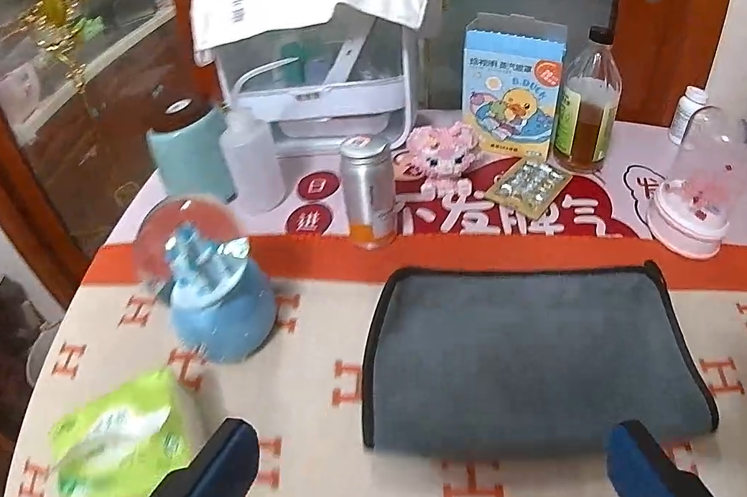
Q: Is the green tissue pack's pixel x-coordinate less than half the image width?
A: yes
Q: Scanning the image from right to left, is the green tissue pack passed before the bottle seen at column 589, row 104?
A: no
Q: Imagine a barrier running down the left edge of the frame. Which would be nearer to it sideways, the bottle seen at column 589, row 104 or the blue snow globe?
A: the blue snow globe
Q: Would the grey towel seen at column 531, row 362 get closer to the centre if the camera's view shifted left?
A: no
